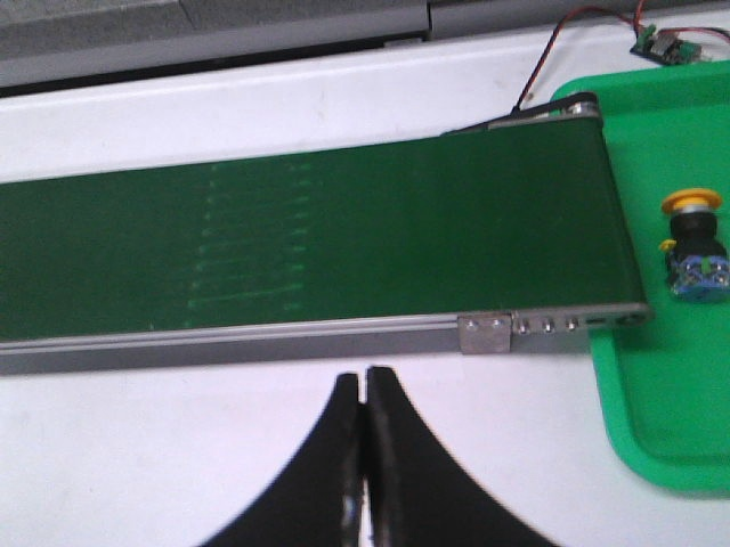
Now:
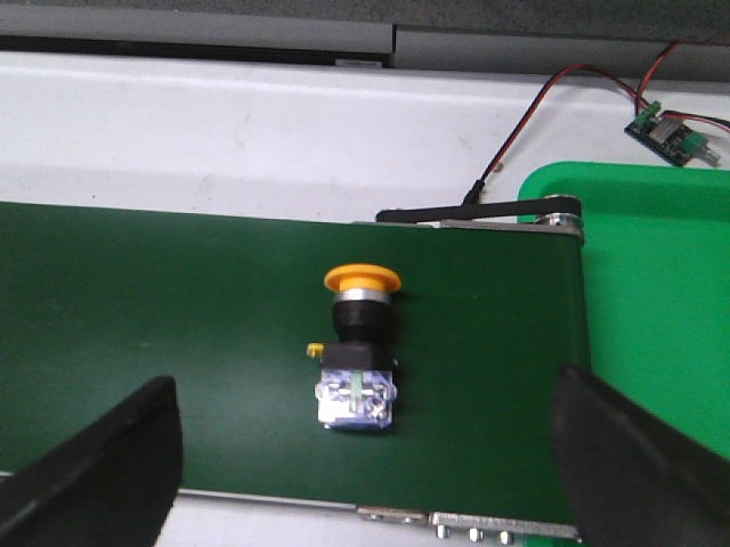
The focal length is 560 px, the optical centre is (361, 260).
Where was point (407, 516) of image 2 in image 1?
[496, 319]
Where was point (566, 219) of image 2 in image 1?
[586, 107]
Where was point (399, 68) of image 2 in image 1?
[436, 39]
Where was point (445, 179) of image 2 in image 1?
[486, 112]
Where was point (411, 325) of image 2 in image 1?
[478, 197]
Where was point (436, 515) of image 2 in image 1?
[517, 313]
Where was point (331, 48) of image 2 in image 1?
[379, 34]
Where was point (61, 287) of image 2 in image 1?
[220, 214]
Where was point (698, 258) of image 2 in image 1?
[705, 134]
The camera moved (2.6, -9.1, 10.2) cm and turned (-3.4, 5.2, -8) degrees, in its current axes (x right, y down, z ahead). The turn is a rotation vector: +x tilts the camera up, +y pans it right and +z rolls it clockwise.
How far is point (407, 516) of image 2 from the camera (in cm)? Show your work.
In image 1: (496, 319)
Lens distortion: small
Corrected for the turn = (496, 319) rotated by (3.4, -5.2, 8) degrees = (436, 299)
Disparity in y = 299 - 516 = -217 px
Pixels from centre = 299 - 260 = 39 px
Depth = (focal length × move down - pixels from centre × move ahead) / disparity = (560 × (-9.1) - 39 × 10.2) / (-217) = (-5096 - 397.8) / (-217) = -5493.8 / (-217) = 25.3 cm
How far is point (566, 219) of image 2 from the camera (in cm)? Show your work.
In image 1: (586, 107)
Lens distortion: small
Corrected for the turn = (586, 107) rotated by (3.4, -5.2, 8) degrees = (553, 106)
Disparity in y = 106 - 219 = -113 px
Pixels from centre = 106 - 260 = -154 px
Depth = (focal length × move down - pixels from centre × move ahead) / disparity = (560 × (-9.1) - (-154) × 10.2) / (-113) = (-5096 - (-1570.8)) / (-113) = -3525.2 / (-113) = 31.2 cm
